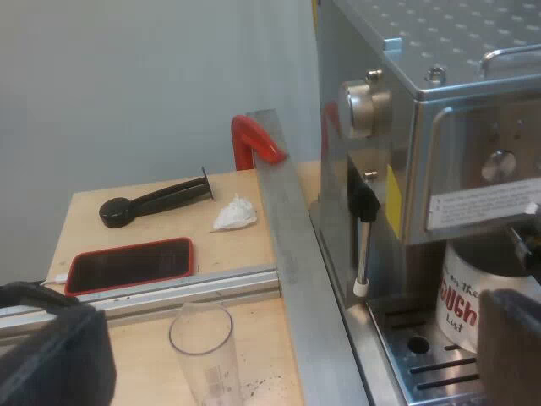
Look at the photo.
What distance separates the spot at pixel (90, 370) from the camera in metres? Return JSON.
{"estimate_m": 0.109}
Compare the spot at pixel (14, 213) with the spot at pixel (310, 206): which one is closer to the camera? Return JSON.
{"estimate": "spot at pixel (310, 206)"}
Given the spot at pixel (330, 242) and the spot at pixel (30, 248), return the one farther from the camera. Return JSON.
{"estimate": "spot at pixel (30, 248)"}
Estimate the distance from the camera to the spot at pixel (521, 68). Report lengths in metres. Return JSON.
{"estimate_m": 0.257}
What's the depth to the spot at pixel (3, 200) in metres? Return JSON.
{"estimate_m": 0.993}
